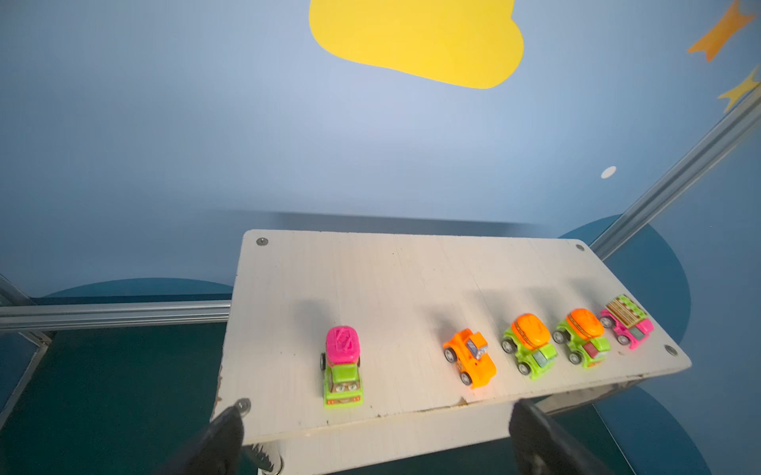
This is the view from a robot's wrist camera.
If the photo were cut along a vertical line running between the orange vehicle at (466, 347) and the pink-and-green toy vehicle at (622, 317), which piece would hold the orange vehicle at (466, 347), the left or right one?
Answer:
left
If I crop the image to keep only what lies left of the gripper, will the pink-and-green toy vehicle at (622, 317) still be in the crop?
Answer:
no
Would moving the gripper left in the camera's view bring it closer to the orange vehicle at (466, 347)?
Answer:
no
